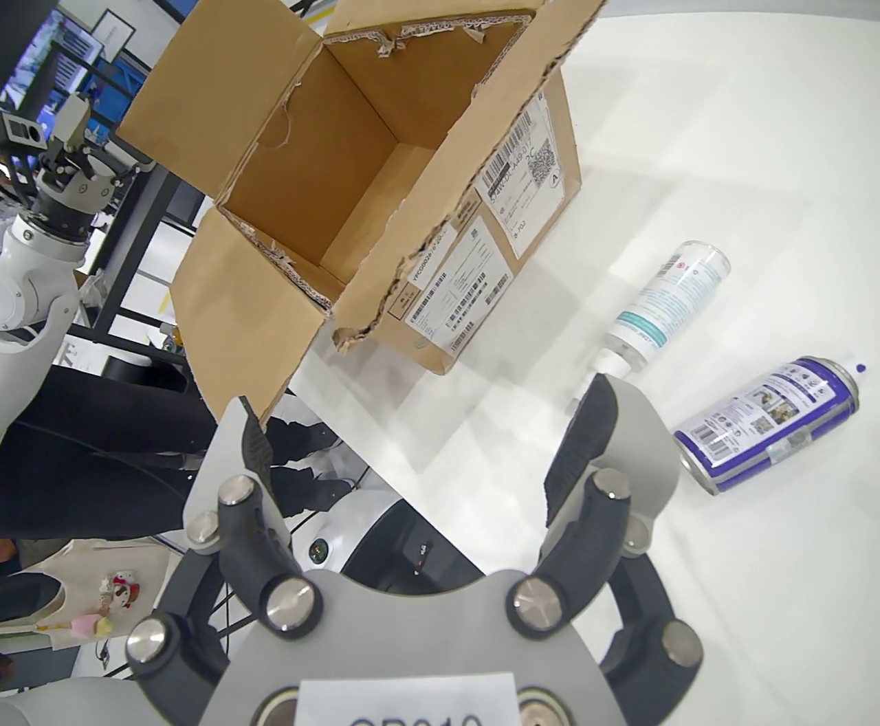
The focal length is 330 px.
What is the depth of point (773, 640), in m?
0.179
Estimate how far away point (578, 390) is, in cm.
27.6
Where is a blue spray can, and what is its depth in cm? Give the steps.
Pixel: (766, 423)
Edges: (747, 383), (789, 456)
Span in the image = sqrt((789 - 747)^2 + (456 - 383)^2) = 84 px
True span: about 4.9 cm
Distance = focal length * true span / span in the image = 330 * 4.9 / 84 = 19.3 cm
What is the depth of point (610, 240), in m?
0.295
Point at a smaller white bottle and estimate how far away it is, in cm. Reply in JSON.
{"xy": [664, 302], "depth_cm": 23.4}
